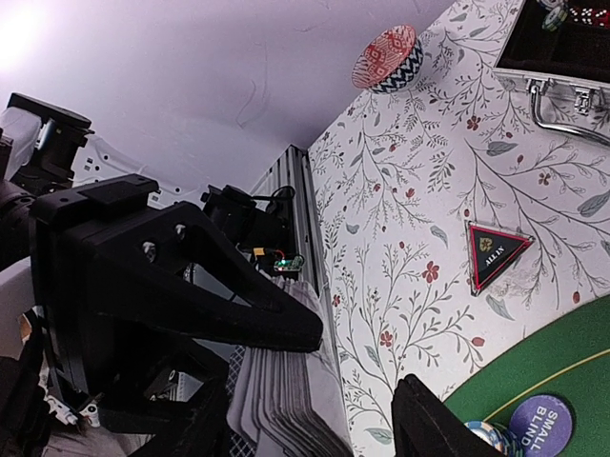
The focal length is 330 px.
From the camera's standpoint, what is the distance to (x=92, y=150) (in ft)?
1.148

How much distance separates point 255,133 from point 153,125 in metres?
0.215

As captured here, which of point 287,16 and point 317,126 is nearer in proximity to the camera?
point 287,16

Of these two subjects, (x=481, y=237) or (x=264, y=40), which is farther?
(x=264, y=40)

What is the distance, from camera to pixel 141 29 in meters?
0.445

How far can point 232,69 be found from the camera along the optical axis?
526mm

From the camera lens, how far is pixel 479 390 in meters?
0.198

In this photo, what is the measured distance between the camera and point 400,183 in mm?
360

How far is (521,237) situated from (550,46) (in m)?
0.199

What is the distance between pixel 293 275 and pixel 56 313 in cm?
37.7

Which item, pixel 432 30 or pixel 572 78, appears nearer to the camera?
pixel 572 78

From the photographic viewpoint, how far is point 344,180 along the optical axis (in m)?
0.454

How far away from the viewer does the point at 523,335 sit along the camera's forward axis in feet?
0.626

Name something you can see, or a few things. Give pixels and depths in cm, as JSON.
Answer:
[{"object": "purple small-blind disc", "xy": [538, 424], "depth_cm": 14.9}, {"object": "black-red triangular token", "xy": [496, 252], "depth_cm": 23.5}]

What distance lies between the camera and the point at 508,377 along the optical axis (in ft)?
0.608

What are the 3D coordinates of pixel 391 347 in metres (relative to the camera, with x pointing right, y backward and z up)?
(0.080, -0.285, -0.114)

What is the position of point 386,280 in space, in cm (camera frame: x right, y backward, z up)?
(8.2, -32.4, -5.5)

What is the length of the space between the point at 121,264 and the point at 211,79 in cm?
54.7
